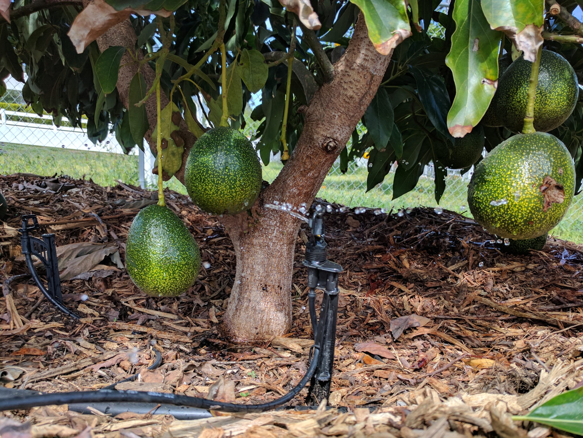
measured distance the tree trunk near (292, 184) to the green avocado fruit near (522, 186) ... 32.1 cm
gripper opening for the green avocado fruit near (522, 186) ... 10.2 cm
width across the black plastic stake near (47, 261) ... 4.5 cm
the green avocado fruit near (522, 186) camera distance ... 56.8 cm
the tree trunk near (292, 184) observed depth ... 78.4 cm
